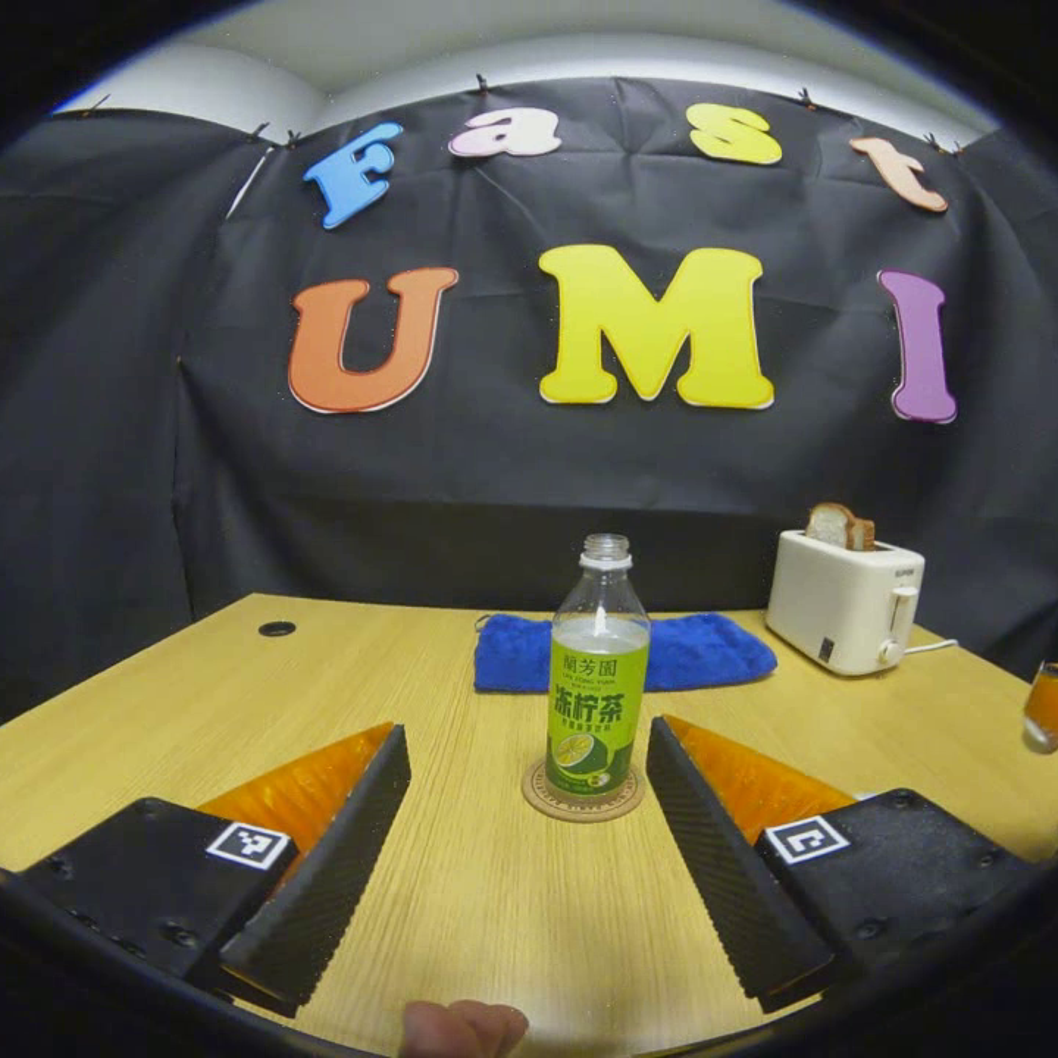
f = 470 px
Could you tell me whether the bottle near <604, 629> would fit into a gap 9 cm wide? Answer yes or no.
Yes.
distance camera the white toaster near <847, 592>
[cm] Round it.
~40 cm.
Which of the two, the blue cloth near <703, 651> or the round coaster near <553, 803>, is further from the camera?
The blue cloth.
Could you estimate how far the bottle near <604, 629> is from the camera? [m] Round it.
~0.24 m.
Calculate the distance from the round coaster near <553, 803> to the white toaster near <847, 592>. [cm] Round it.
~37 cm.
